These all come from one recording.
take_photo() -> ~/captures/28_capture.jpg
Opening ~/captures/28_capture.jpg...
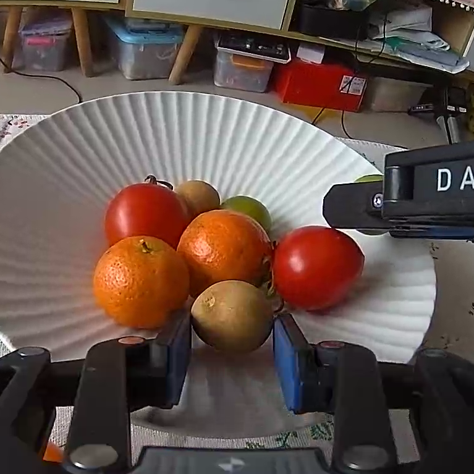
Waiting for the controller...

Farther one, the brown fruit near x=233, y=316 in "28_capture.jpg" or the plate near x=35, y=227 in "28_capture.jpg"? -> the plate
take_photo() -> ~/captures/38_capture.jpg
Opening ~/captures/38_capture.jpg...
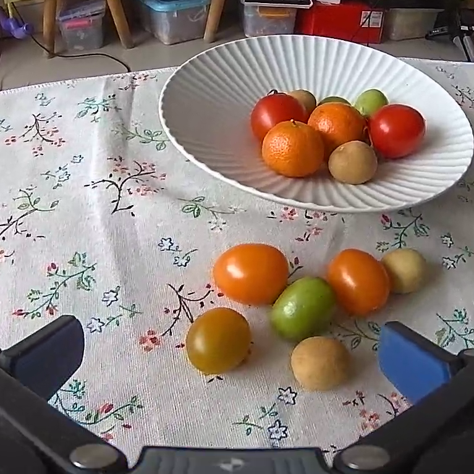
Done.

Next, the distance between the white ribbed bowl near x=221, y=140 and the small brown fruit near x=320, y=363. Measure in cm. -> about 15.6 centimetres
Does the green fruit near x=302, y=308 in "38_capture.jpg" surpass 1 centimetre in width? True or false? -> true
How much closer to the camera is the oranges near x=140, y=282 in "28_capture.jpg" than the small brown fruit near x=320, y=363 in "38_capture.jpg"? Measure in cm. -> 2.8 centimetres
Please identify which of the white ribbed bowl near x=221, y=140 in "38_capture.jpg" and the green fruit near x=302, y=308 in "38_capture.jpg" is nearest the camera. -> the green fruit
